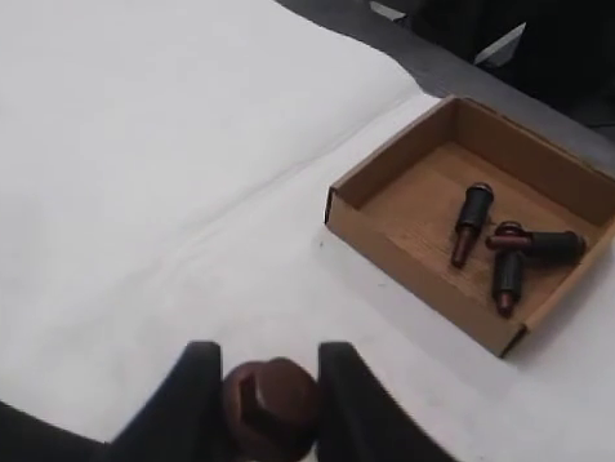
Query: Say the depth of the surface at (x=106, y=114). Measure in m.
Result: 0.513 meters.
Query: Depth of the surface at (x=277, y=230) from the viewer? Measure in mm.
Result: 449 millimeters.
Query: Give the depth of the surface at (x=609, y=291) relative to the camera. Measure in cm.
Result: 44.3 centimeters.
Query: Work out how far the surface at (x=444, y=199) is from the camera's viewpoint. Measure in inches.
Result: 18.9 inches.
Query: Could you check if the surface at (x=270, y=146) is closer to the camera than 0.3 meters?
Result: No.
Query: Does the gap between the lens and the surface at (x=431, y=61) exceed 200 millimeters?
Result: Yes.
